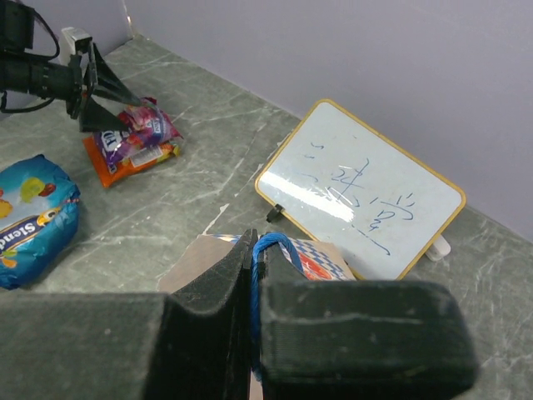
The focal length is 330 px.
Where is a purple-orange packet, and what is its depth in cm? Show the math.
Position in the image: (151, 127)
Endpoints: (100, 151), (167, 114)
Size in pixels = sqrt((167 - 100)**2 + (151 - 114)**2) = 77 px
Physical size ~ 14.1 cm
Distance from the camera = focal length * physical size / size in pixels = 330 * 14.1 / 77 = 60.4 cm
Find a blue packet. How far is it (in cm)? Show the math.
Position in the image: (39, 196)
Endpoints: (39, 155), (39, 274)
Size in pixels = 274 - 155 = 119 px
Physical size ~ 20.0 cm
Distance from the camera = focal length * physical size / size in pixels = 330 * 20.0 / 119 = 55.5 cm
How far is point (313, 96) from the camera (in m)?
0.687
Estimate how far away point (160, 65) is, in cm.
80.2
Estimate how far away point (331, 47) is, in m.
0.584
